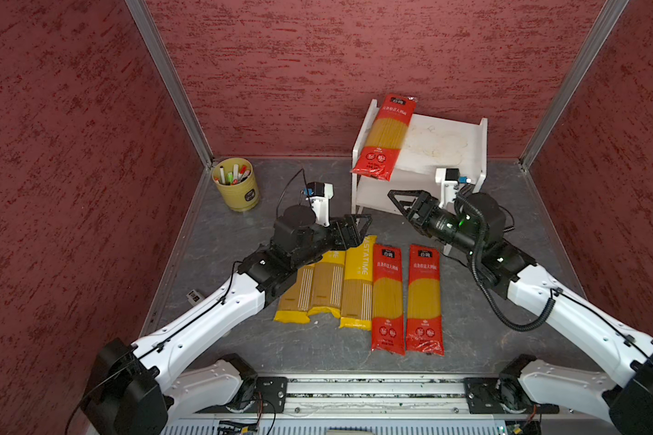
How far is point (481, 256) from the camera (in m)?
0.57
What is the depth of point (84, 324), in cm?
70.3
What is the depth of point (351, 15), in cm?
86.2
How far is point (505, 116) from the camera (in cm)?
112.0
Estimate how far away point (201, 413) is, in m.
0.73
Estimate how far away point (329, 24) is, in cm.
87.6
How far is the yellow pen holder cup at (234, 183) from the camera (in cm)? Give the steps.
Endpoints: (232, 157), (235, 209)
Real span ≈ 16.0 cm
Span in pixels = √((235 − 232)² + (209 − 157)²) = 52 px
Focal length ≈ 330 px
Distance from the camera = focal length × real span ÷ span in pixels = 330 × 16.0 ÷ 52 = 101.5 cm
